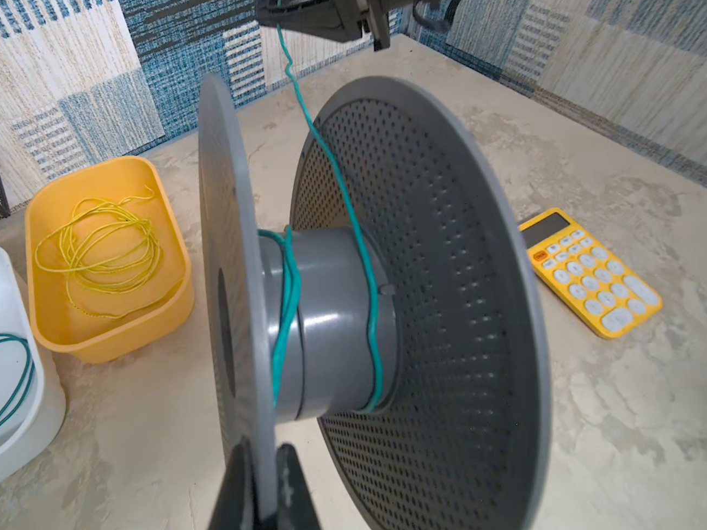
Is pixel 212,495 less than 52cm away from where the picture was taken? yes
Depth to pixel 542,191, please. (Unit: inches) about 22.1in
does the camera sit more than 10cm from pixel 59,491 yes
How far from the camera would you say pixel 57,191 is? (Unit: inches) about 15.7in
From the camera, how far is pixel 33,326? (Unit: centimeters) about 29.1cm
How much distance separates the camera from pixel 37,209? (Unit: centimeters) about 37.7cm
